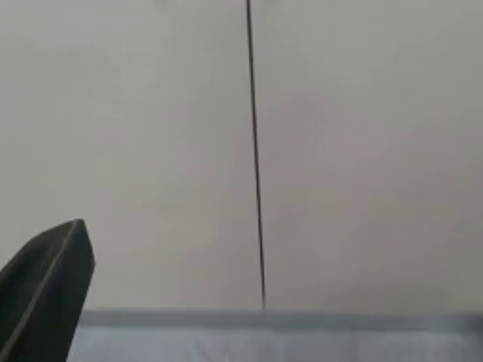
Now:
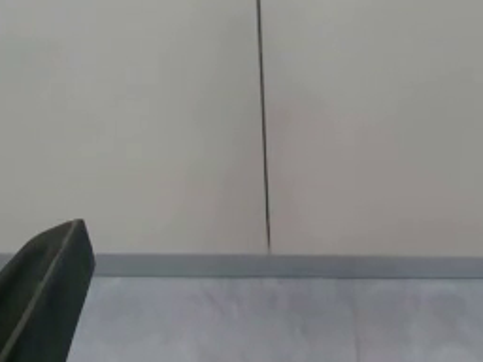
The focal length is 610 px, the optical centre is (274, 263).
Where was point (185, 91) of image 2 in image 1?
[170, 149]
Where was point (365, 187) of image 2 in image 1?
[368, 246]
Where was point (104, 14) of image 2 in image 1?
[77, 69]
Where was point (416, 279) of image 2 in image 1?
[421, 331]
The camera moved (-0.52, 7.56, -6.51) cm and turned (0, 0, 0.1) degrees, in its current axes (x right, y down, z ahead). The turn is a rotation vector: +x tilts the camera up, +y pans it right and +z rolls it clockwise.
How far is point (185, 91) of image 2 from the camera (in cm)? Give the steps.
In image 1: (170, 149)
Lens distortion: small
With the camera's turn undone = (170, 149) rotated by (0, 0, -0.1) degrees = (170, 149)
Parallax in y = 149 − 91 = 58 px
Pixels from centre = 149 − 263 = -114 px
Depth = (focal length × move down − pixels from centre × move ahead) ÷ parallax = (610 × 7.56 − (-114) × (-6.51)) ÷ 58 = (4611.6 − 742.14) ÷ 58 = 3869.46 ÷ 58 = 66.7 cm
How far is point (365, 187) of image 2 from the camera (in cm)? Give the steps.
In image 1: (368, 246)
Lens distortion: small
With the camera's turn undone = (368, 246) rotated by (0, 0, -0.1) degrees = (368, 246)
Parallax in y = 246 − 187 = 59 px
Pixels from centre = 246 − 263 = -17 px
Depth = (focal length × move down − pixels from centre × move ahead) ÷ parallax = (610 × 7.56 − (-17) × (-6.51)) ÷ 59 = (4611.6 − 110.67) ÷ 59 = 4500.93 ÷ 59 = 76.3 cm
